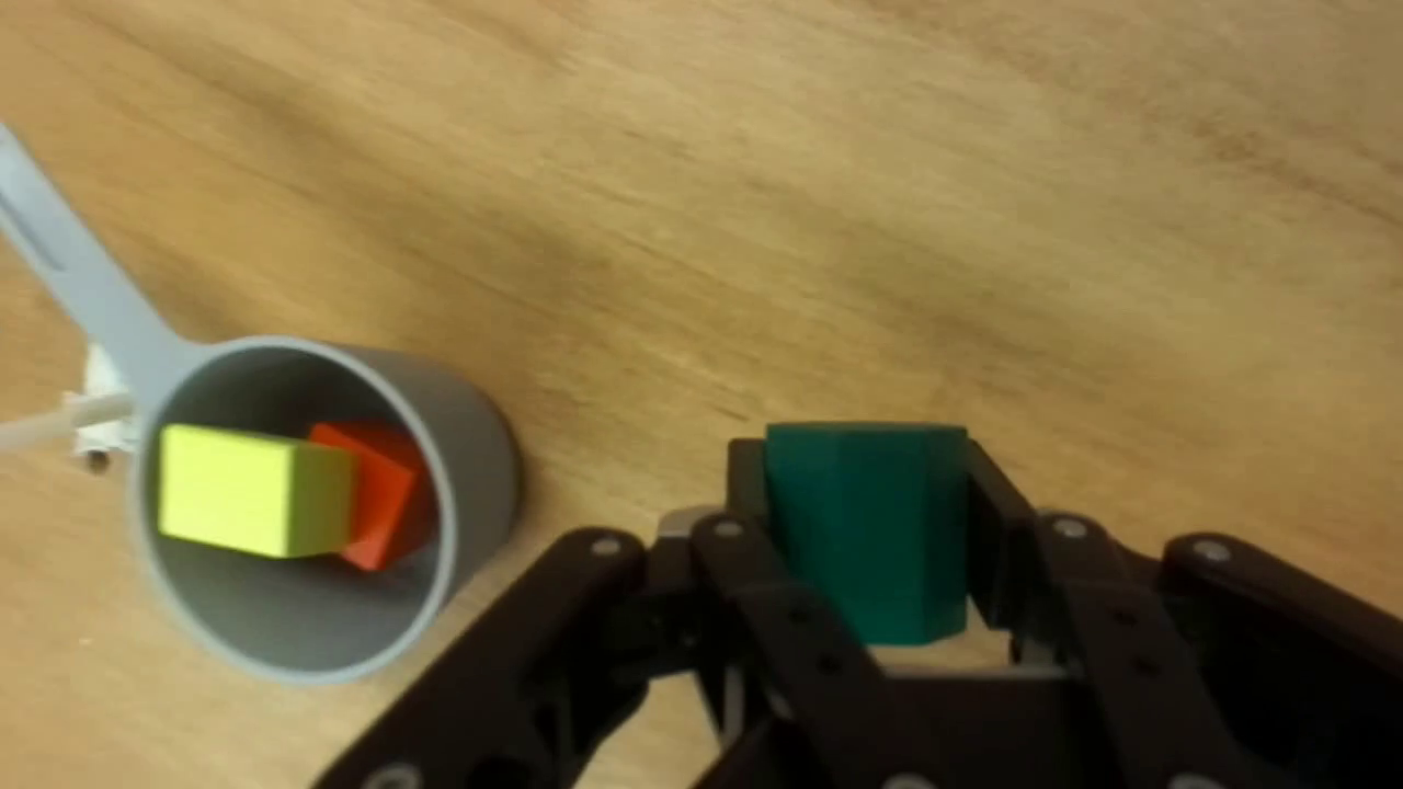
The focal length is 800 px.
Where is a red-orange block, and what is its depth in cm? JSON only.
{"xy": [391, 472], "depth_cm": 22.3}
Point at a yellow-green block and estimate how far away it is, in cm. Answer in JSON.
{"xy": [255, 489], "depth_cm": 19.5}
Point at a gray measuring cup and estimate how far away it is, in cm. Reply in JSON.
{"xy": [309, 620], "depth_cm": 22.1}
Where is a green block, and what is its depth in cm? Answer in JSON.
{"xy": [869, 486], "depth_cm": 14.1}
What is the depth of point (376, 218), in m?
0.245
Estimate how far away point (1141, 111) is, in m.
0.207
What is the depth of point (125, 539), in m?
0.274
